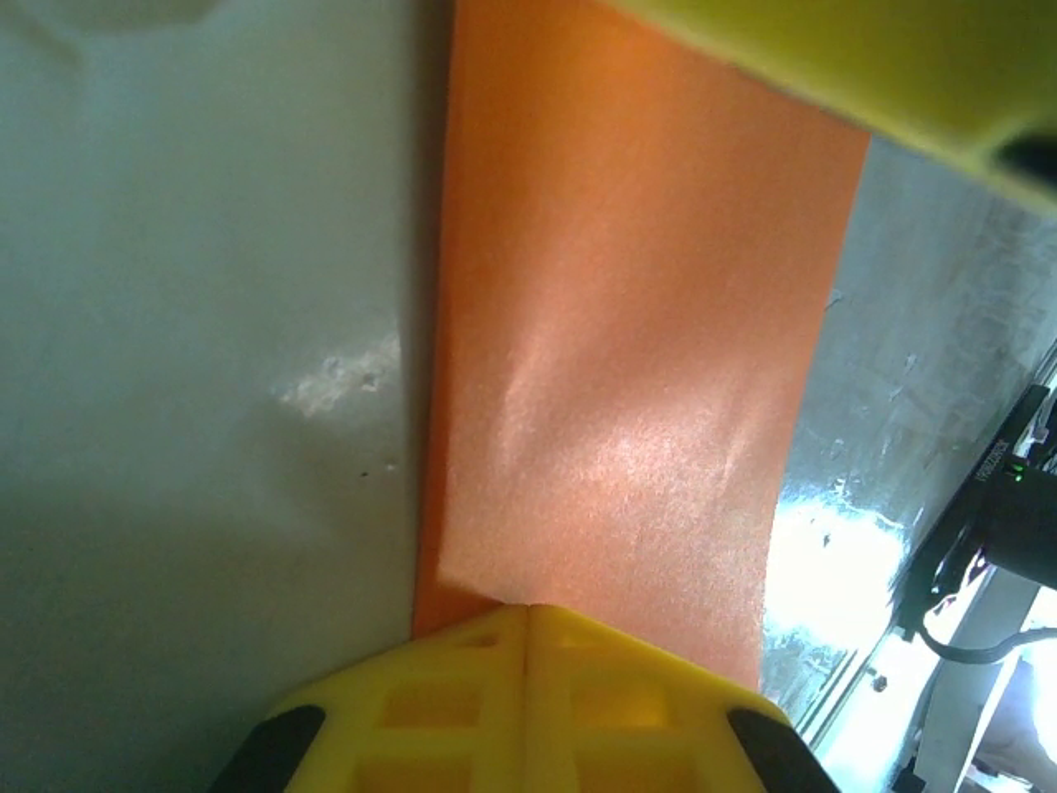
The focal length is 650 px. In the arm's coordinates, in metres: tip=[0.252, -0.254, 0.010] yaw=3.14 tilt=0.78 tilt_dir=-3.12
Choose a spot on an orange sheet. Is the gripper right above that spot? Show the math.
Orange sheet: at (648, 207)
Where the gripper would land: (523, 639)
Offset right in the image ≈ 0.019 m
Offset up in the image ≈ 0.059 m
Image right, in the arm's axes = (cos(yaw), sin(yaw)) = (cos(3.14), sin(3.14)) = (-1.000, 0.002)
Image up, in the arm's axes = (-sin(yaw), cos(yaw)) = (-0.002, -1.000)
Move = offset right × image right + offset up × image up = 0.019 × (-1.000, 0.002) + 0.059 × (-0.002, -1.000) = (-0.019, -0.059) m
New position = tip + move = (0.252, -0.254) + (-0.019, -0.059) = (0.233, -0.313) m
Distance to move = √((-0.019)² + (-0.059)²) = 0.062 m
Lined up (within 0.02 m)? 0.062 ≥ 0.02, so no
